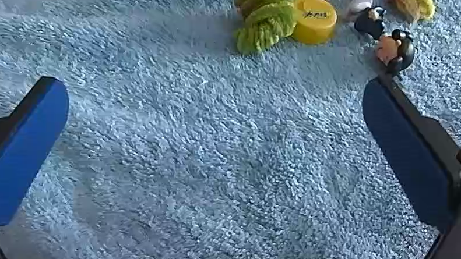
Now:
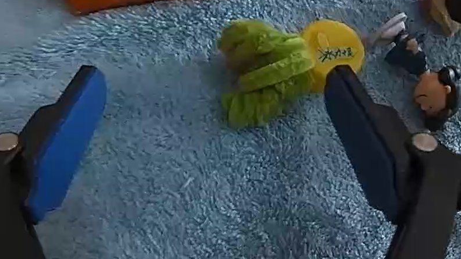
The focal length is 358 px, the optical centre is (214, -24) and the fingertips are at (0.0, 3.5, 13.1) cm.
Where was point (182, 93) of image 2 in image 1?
[207, 32]
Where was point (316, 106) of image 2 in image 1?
[300, 51]
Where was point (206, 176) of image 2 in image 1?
[217, 80]
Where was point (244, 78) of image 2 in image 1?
[249, 16]
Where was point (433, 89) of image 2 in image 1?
[388, 43]
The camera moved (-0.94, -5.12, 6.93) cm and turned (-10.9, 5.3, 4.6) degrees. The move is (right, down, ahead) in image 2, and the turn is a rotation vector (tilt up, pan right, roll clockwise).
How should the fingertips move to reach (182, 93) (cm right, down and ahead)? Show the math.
Match in image 1: (207, 32)
Lens distortion: small
Without the rotation = (207, 32) rotated by (10.9, -5.3, -4.6) degrees = (176, -35)
Parallax in y = -35 - 93 = -128 px
Pixels from centre = -35 - (-24) = -11 px
Depth = (focal length * move down - pixels from centre * move ahead) / parallax = (358 * (-5.12) - (-11) * 6.93) / (-128) = (-1832.96 - (-76.23)) / (-128) = -1756.73 / (-128) = 13.7 cm
Right of the camera ≈ -1.3 cm
Down from the camera ≈ 4.7 cm
Offset = (right, down, depth) - fingertips = (-1.3, 4.7, 13.7) - (0.0, 3.5, 13.1) = (-1.3, 1.2, 0.6) cm
Between the fingers? maybe
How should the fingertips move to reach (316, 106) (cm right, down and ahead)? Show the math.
Match in image 1: (300, 51)
Lens distortion: noticeable, but triangulation still works here
Without the rotation = (300, 51) rotated by (10.9, -5.3, -4.6) degrees = (267, -24)
Parallax in y = -24 - 106 = -130 px
Pixels from centre = -24 - (-24) = 0 px
Depth = (focal length * move down - pixels from centre * move ahead) / parallax = (358 * (-5.12) - 0 * 6.93) / (-130) = (-1832.96 - 0) / (-130) = -1832.96 / (-130) = 14.1 cm
Right of the camera ≈ 4.3 cm
Down from the camera ≈ 5.5 cm
Offset = (right, down, depth) - fingertips = (4.3, 5.5, 14.1) - (0.0, 3.5, 13.1) = (4.3, 2.0, 1.0) cm
Between the fingers? no
